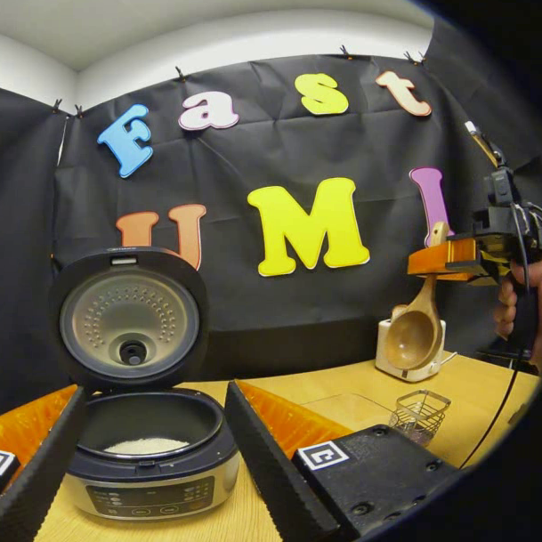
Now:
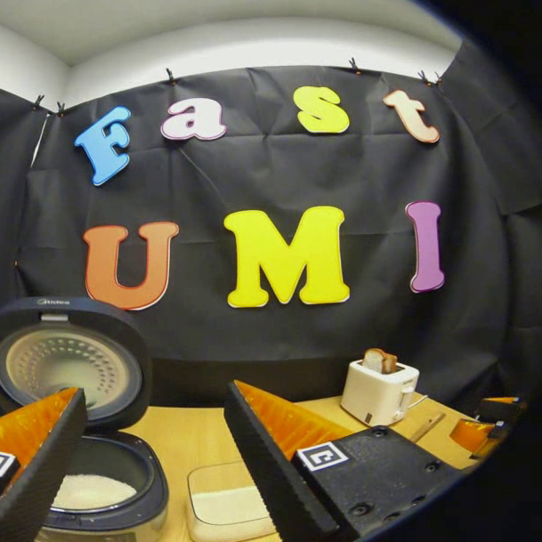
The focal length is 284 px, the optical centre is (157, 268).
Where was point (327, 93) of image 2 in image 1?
[324, 78]
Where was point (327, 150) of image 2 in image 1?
[332, 129]
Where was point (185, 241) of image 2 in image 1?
[213, 220]
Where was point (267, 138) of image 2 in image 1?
[276, 122]
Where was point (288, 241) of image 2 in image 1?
[308, 212]
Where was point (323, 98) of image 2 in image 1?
[322, 83]
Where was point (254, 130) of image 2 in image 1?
[264, 116]
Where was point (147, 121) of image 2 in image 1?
[164, 116]
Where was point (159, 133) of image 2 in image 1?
[177, 126]
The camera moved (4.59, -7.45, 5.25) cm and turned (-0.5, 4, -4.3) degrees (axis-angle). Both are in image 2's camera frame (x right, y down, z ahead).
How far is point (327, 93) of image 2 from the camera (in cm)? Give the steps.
Same point in image 1: (324, 78)
Lens distortion: too large to triangulate
Depth ≈ 61.4 cm
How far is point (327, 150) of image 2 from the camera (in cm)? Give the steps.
Same point in image 1: (332, 129)
Lens distortion: too large to triangulate
Depth ≈ 62.6 cm
